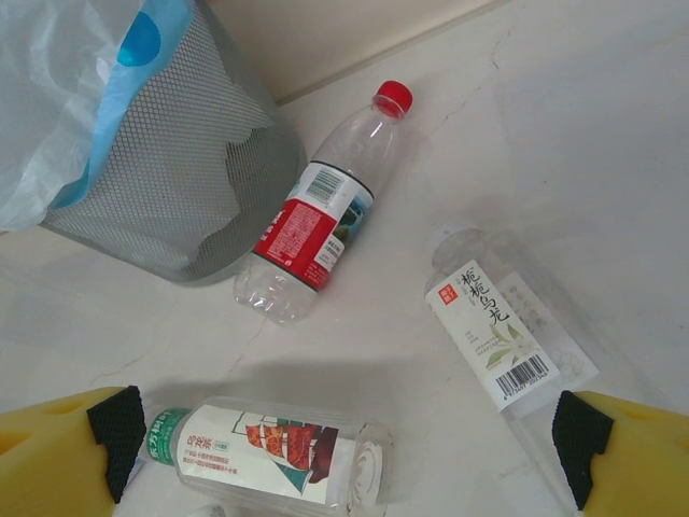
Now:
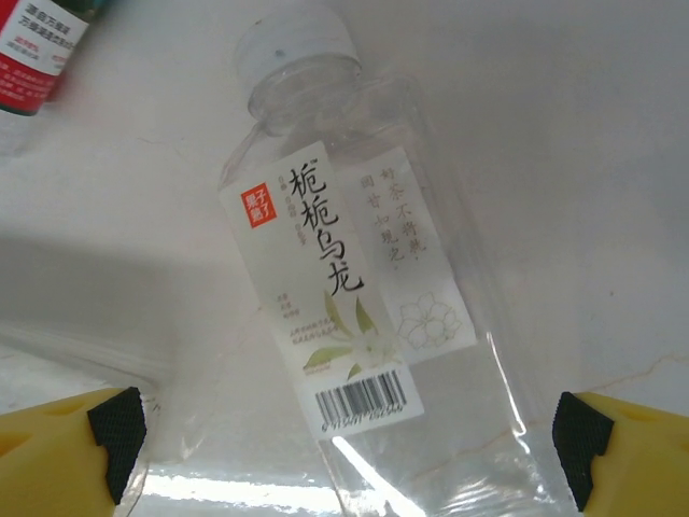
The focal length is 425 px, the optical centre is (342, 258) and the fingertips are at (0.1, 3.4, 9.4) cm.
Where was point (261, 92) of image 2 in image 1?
[437, 252]
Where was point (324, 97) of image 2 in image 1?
[469, 245]
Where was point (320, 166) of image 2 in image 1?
[475, 269]
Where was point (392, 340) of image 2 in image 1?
[532, 339]
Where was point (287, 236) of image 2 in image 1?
[465, 303]
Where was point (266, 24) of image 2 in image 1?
[438, 223]
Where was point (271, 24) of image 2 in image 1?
[440, 222]
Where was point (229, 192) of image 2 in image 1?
[431, 293]
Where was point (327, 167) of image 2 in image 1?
[479, 269]
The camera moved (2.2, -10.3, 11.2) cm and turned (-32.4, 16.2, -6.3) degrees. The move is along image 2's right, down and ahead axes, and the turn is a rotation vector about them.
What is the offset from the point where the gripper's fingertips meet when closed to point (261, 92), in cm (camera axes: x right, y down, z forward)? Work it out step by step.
Same point in image 1: (437, 252)
Lens distortion: small
Corrected for the turn = (437, 252) rotated by (32.4, -16.2, 6.3) degrees = (333, -11)
Parallax in y = -11 - 92 = -103 px
Pixels from centre = -11 - 258 = -269 px
Depth = (focal length * move down - pixels from centre * move ahead) / parallax = (425 * (-10.3) - (-269) * 11.2) / (-103) = (-4377.5 - (-3012.8)) / (-103) = -1364.7 / (-103) = 13.2 cm
Right of the camera = (x - centre x) * depth / focal length = (261 - 342) * 13.2 / 425 = -2.5 cm
Down from the camera = (y - centre y) * depth / focal length = (92 - 258) * 13.2 / 425 = -5.2 cm
Offset = (right, down, depth) - fingertips = (-2.5, -5.2, 13.2) - (0.1, 3.4, 9.4) = (-2.6, -8.6, 3.8) cm
If I closed now, would that point be between the fingertips? no
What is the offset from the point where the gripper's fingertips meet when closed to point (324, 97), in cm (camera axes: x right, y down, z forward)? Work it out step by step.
Same point in image 1: (469, 245)
Lens distortion: small
Corrected for the turn = (469, 245) rotated by (32.4, -16.2, 6.3) degrees = (370, -13)
Parallax in y = -13 - 97 = -110 px
Pixels from centre = -13 - 258 = -271 px
Depth = (focal length * move down - pixels from centre * move ahead) / parallax = (425 * (-10.3) - (-271) * 11.2) / (-110) = (-4377.5 - (-3035.2)) / (-110) = -1342.3 / (-110) = 12.2 cm
Right of the camera = (x - centre x) * depth / focal length = (324 - 342) * 12.2 / 425 = -0.5 cm
Down from the camera = (y - centre y) * depth / focal length = (97 - 258) * 12.2 / 425 = -4.6 cm
Offset = (right, down, depth) - fingertips = (-0.5, -4.6, 12.2) - (0.1, 3.4, 9.4) = (-0.6, -8.0, 2.8) cm
If I closed now, would that point be between the fingertips? no
